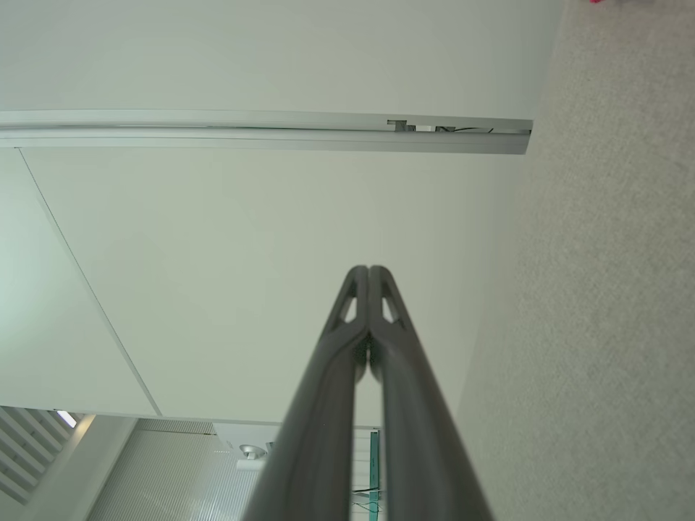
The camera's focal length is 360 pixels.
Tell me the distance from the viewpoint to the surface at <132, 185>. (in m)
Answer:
roughly 0.779 metres
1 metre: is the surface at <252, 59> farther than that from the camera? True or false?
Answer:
false
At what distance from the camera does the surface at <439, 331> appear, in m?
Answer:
roughly 0.944 metres
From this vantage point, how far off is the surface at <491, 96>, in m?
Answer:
roughly 0.606 metres
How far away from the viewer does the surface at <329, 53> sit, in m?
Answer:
roughly 0.596 metres
